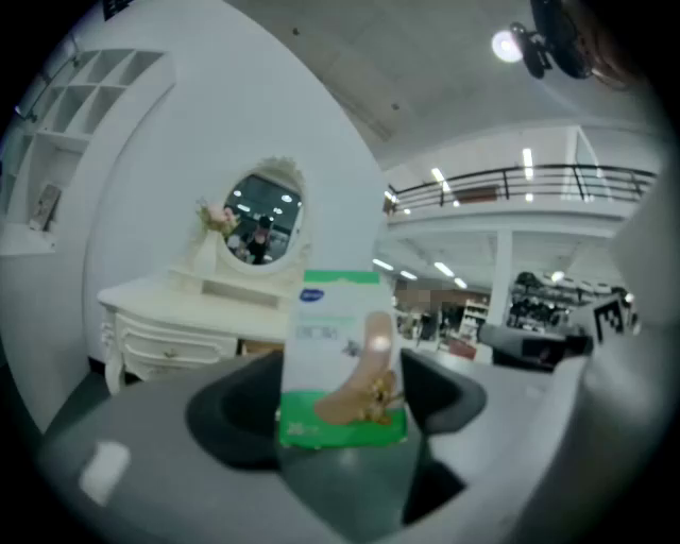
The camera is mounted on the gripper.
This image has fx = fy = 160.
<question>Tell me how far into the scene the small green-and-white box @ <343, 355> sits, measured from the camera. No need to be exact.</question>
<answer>About 0.10 m.</answer>
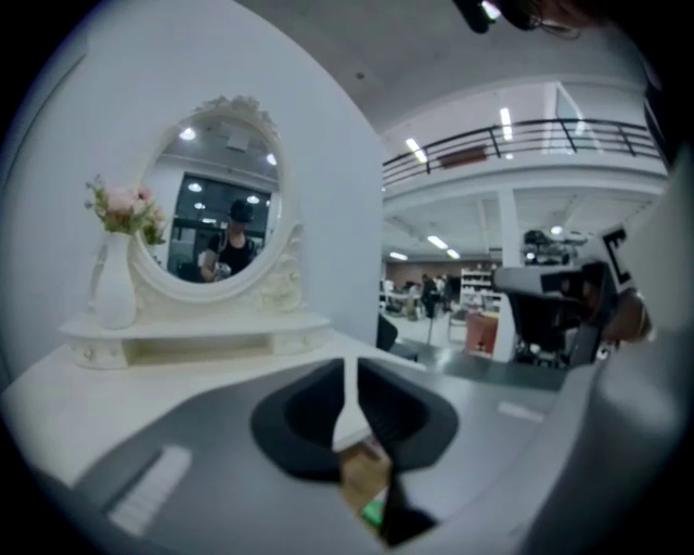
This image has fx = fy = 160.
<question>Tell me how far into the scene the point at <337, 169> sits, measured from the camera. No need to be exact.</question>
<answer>About 0.72 m.</answer>
